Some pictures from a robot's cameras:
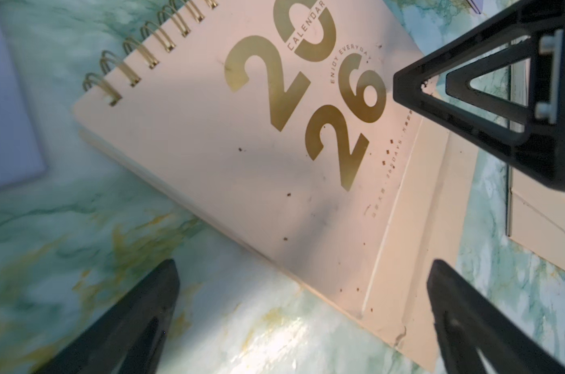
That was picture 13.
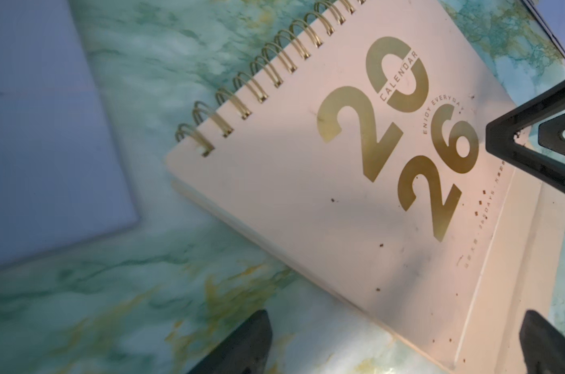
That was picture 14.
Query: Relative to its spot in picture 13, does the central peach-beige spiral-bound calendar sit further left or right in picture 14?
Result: right
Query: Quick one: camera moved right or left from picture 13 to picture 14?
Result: left
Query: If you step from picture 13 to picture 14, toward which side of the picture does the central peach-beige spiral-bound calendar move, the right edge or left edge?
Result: right edge
